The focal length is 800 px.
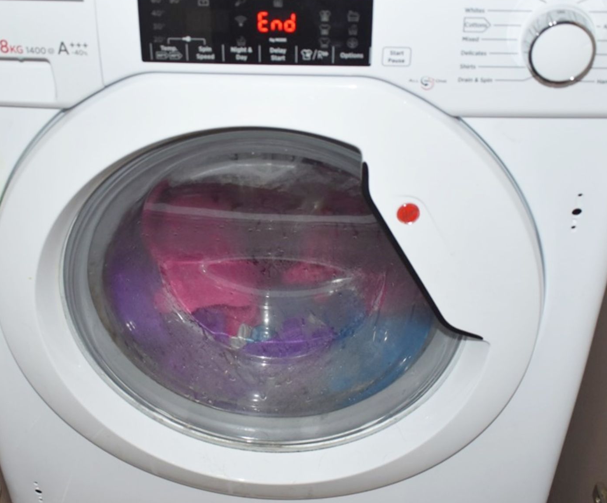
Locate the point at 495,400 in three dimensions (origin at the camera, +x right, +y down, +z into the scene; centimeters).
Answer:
(20, 15, 83)

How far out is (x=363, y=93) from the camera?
0.66 metres

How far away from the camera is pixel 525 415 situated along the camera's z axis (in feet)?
2.88

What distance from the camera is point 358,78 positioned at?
66 centimetres

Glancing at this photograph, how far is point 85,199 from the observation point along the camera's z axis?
75 centimetres

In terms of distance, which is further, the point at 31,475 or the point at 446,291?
the point at 31,475

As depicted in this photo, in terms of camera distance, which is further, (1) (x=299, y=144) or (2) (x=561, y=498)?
(2) (x=561, y=498)

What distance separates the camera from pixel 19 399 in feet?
2.91

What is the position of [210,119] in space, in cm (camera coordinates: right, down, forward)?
(-8, -11, 67)

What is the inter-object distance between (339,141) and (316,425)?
38 cm

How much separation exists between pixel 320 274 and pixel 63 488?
41 cm

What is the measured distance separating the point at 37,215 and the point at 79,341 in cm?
18

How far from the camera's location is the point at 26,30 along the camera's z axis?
0.66 meters

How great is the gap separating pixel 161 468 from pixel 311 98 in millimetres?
475

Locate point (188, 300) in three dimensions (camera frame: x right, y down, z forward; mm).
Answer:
(-135, 58, 940)

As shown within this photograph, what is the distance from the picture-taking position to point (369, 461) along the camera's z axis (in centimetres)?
89

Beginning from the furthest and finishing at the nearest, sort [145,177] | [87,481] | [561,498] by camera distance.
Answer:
[561,498], [87,481], [145,177]

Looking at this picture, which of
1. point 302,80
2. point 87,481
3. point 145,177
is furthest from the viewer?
point 87,481

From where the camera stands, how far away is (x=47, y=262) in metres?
0.77

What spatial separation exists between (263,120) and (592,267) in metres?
0.35

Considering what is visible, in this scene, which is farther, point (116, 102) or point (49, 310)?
point (49, 310)

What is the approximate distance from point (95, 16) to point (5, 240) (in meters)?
0.23

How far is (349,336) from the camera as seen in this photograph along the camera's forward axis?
3.08ft
